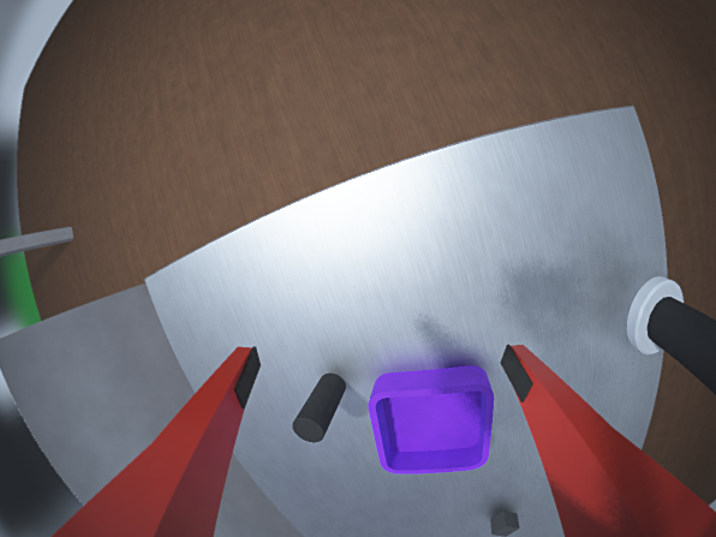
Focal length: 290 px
Which one is deeper in the image, the cylinder at (320,409) or pixel (361,327)? Return JSON. -> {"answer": "pixel (361,327)"}
Find how much deeper pixel (147,120) is than the cube at (505,524) in this image. I need it in millimetres. Roughly is fine. Return JSON. -> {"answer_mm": 791}
How far back from the lens is the tray at (433,419)? I need it in millimetres. Roughly is fine. Return JSON. -> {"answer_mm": 286}
